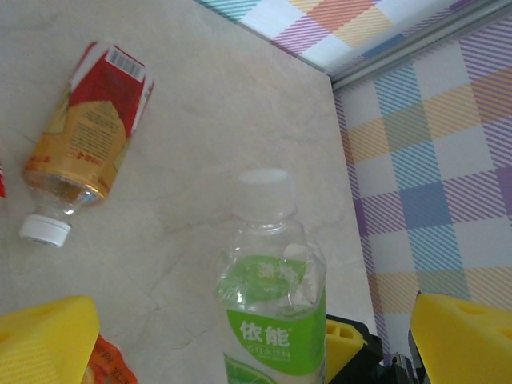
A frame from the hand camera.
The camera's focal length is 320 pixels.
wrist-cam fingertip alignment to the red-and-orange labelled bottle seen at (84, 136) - Left: 134 millimetres, up: 4 millimetres.
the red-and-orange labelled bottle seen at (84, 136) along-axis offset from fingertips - 176 millimetres.
